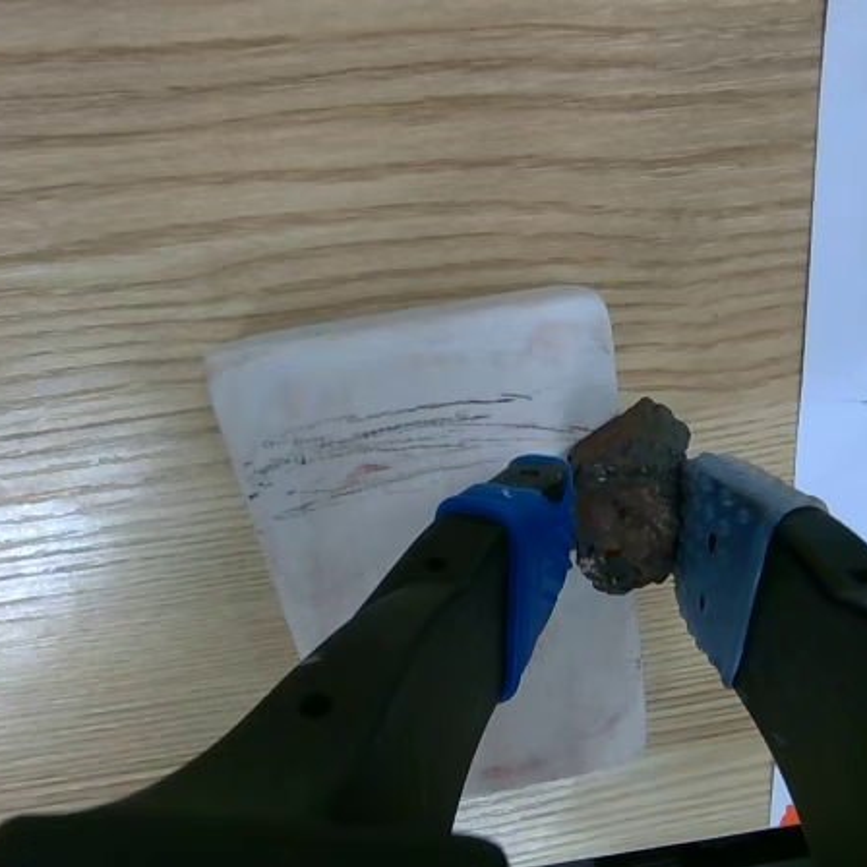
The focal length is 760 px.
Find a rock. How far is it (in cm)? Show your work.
Location: (629, 463)
Endpoints: (577, 490), (677, 502)
Size in pixels = sqrt((677 - 577)^2 + (502 - 490)^2) = 101 px
True size ≈ 1.9 cm
Depth = focal length * true size / size in pixels = 760 * 1.9 / 101 = 14.3 cm
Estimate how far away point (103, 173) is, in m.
0.111
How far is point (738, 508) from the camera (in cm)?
12.2
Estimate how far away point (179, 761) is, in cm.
16.4
